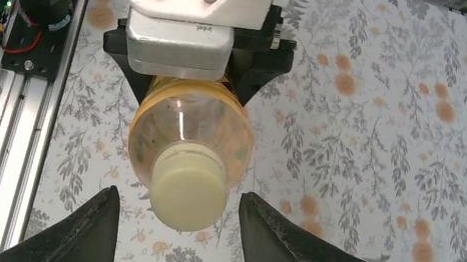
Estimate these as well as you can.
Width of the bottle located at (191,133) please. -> 2.3 in
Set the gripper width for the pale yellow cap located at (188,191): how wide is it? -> 1.1 in
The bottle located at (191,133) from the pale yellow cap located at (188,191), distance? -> 1.4 in
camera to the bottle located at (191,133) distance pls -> 6.9 in
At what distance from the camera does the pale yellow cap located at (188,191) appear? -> 5.9 in
